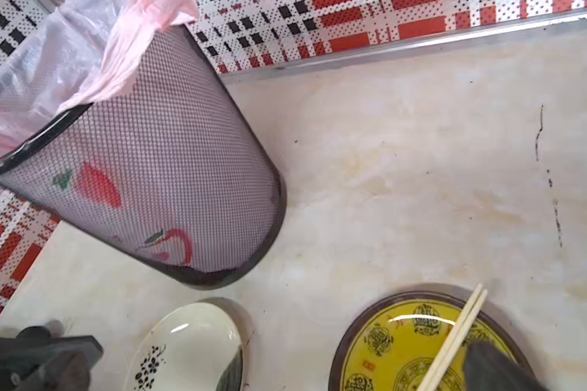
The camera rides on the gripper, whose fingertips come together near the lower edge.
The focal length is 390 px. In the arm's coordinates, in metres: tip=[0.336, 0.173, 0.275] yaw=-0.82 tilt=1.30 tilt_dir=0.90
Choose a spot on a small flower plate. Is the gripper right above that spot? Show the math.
Small flower plate: at (186, 386)
Going straight down, the gripper lands: below the picture
Error right in the picture ~ -0.238 m
Error up in the picture ~ 0.104 m
Picture right, in the arm's axes = (cos(yaw), sin(yaw)) = (cos(-0.82), sin(-0.82)) = (0.682, -0.731)
Picture up, in the arm's axes = (-sin(yaw), cos(yaw)) = (0.731, 0.682)
Move = error right * picture right + error up * picture up = -0.238 * (0.682, -0.731) + 0.104 * (0.731, 0.682) = (-0.086, 0.245) m
New position = tip + move = (0.336, 0.173) + (-0.086, 0.245) = (0.250, 0.418) m
Distance to move = sqrt((-0.086)**2 + 0.245**2) = 0.260 m
Lined up (within 0.02 m)? 0.260 >= 0.02, so no
